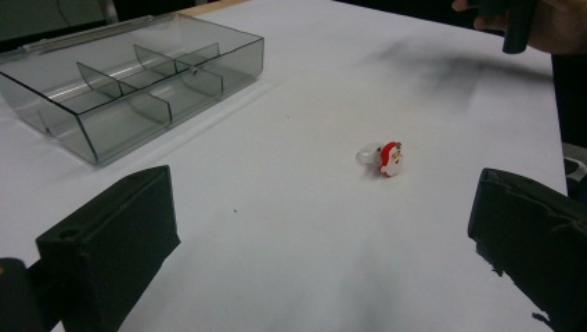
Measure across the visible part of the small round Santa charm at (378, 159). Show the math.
Real span ≈ 3.3 cm
Edges: (357, 159), (402, 159)
Span in the image = 402 − 357 = 45 px
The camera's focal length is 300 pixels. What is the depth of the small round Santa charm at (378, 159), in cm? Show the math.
Depth = focal length × real span / span in the image = 300 × 3.3 / 45 = 22.0 cm
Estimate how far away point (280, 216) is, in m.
0.186
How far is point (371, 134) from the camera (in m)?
0.259
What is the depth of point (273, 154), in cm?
23.0
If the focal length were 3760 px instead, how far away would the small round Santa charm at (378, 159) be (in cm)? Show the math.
Depth = focal length × real span / span in the image = 3760 × 3.3 / 45 = 275.7 cm
